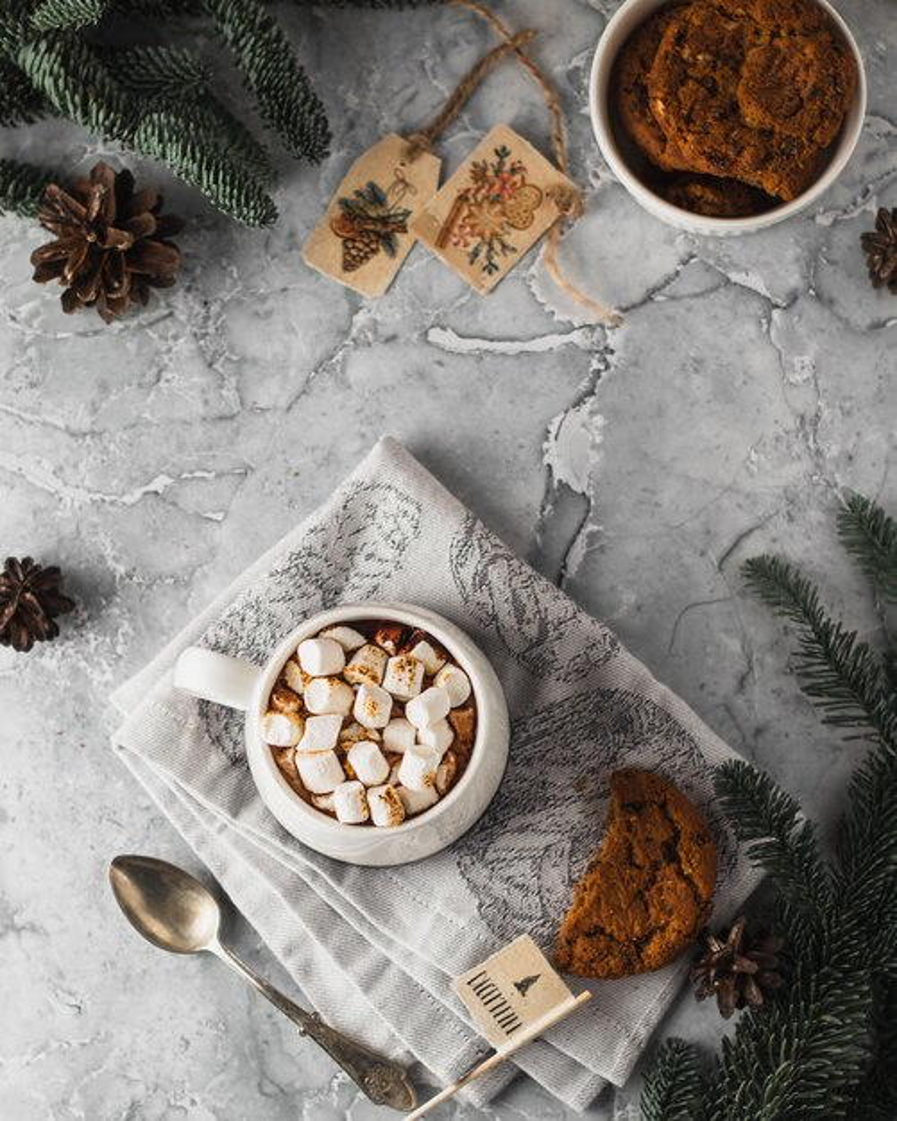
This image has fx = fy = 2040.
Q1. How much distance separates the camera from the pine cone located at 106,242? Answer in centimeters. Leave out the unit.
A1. 79.5

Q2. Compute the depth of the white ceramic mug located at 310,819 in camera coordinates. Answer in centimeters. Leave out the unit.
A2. 72.1

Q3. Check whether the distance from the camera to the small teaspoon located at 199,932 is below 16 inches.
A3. No

